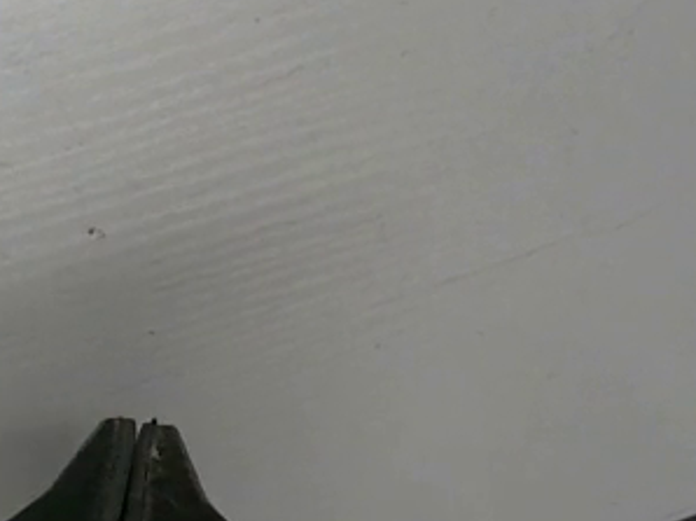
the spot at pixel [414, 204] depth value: 9.3 in.
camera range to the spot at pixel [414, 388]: 9.7 in.
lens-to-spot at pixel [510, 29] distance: 9.3 in.
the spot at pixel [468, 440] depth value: 10.0 in.
